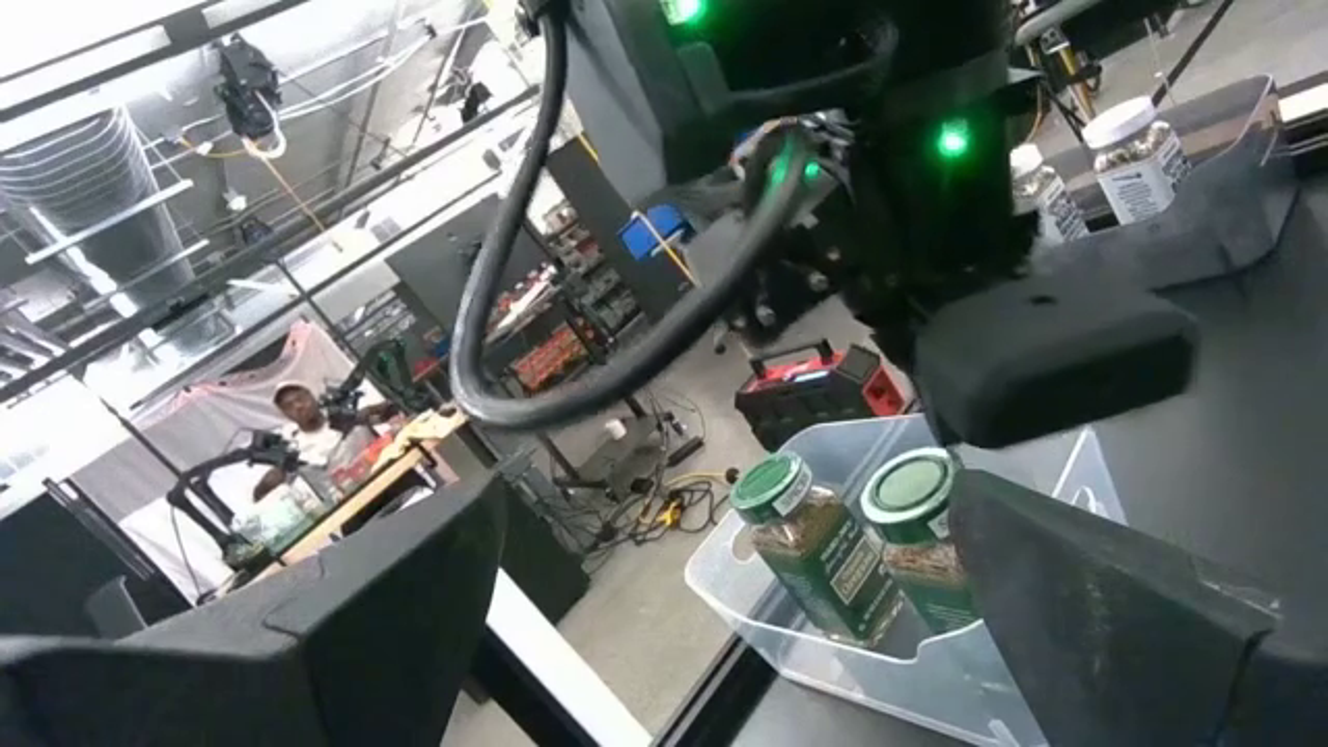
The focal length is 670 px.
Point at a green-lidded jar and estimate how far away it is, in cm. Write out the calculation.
Location: (818, 548)
Endpoints: (755, 465), (884, 630)
Size in pixels = √((884 − 755)² + (630 − 465)²) = 209 px
Physical size ≈ 11.3 cm
Depth = focal length × physical size / size in pixels = 670 × 11.3 / 209 = 36.2 cm
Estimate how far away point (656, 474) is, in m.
3.328
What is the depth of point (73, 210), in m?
3.284
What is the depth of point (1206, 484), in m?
0.321
